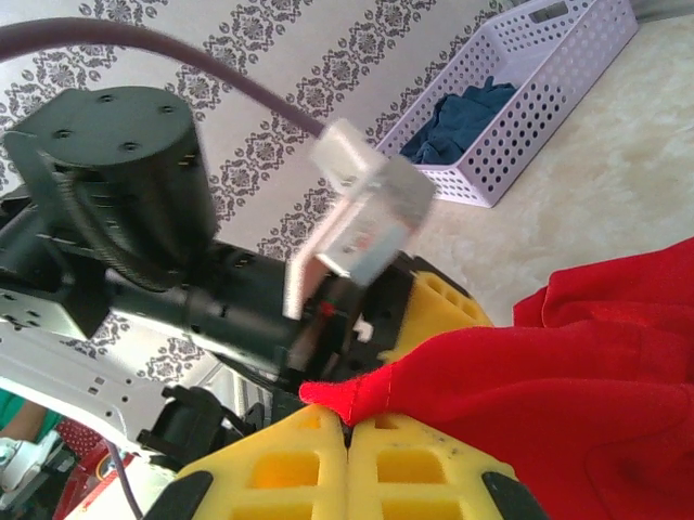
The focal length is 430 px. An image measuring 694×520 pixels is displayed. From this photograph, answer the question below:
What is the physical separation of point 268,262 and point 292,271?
0.123 feet

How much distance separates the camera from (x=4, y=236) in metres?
0.196

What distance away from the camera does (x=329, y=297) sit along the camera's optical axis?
0.622ft

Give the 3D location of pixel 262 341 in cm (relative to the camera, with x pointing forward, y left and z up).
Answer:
(19.4, 3.8, -3.5)

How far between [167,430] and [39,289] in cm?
28.4

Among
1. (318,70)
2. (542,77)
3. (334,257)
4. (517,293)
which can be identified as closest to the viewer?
(334,257)

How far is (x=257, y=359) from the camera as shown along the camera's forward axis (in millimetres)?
197

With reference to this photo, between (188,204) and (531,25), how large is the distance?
0.687 meters

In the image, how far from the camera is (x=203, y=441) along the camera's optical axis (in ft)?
1.466

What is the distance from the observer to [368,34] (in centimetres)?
67.8

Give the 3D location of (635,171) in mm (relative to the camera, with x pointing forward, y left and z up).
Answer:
(400, -273, 88)

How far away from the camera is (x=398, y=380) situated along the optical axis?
0.086m

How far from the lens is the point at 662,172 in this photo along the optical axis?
378 millimetres

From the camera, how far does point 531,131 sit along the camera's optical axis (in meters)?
0.509

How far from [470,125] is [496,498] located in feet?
1.937

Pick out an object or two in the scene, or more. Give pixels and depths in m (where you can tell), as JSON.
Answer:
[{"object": "t-shirt", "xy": [564, 369]}, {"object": "basket", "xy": [542, 65], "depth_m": 0.485}, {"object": "blue cloth", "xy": [466, 120], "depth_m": 0.603}]

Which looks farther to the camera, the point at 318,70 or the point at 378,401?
the point at 318,70

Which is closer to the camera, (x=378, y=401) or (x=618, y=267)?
(x=378, y=401)
